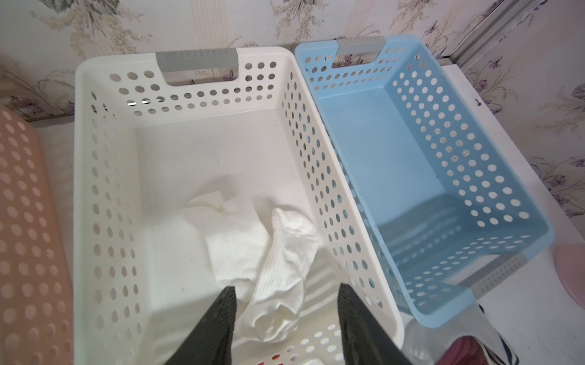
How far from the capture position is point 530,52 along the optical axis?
399 millimetres

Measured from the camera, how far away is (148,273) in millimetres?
207

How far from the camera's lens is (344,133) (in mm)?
318

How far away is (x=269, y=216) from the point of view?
0.823ft

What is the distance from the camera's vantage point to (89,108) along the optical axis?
0.178 metres

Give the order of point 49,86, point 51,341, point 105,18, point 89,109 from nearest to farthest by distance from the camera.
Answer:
point 51,341 → point 89,109 → point 105,18 → point 49,86

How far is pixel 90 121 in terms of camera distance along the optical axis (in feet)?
0.575

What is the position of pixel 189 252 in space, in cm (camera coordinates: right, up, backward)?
(-10.6, -7.3, -22.1)

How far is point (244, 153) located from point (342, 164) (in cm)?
13.3

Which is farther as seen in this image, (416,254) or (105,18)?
(416,254)

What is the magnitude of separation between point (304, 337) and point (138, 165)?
9.94 inches

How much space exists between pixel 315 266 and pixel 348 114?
0.225m

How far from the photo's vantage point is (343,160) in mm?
202

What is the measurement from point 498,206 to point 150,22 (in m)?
0.465

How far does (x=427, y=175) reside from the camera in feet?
1.055

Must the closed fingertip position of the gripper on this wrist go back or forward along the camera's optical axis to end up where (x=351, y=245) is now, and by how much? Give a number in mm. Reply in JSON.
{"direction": "forward", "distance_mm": 102}

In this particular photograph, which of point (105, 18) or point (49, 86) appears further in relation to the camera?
point (49, 86)

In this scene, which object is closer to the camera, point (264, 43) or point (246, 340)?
point (246, 340)

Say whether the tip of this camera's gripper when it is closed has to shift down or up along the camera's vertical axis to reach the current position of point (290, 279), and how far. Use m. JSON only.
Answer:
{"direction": "down", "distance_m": 0.040}

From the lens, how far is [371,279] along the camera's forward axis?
0.583 feet

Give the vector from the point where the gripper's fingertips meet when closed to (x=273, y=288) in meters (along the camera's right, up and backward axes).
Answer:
(-0.015, -0.046, -0.099)

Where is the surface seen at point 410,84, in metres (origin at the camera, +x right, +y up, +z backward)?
(0.196, 0.144, -0.328)

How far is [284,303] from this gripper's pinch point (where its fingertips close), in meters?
0.109

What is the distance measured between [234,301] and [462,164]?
13.41 inches

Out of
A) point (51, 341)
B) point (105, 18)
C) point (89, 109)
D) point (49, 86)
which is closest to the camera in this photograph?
point (51, 341)

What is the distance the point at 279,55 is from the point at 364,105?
17.7cm

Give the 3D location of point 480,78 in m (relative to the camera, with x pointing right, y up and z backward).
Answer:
(0.448, 0.221, -0.478)
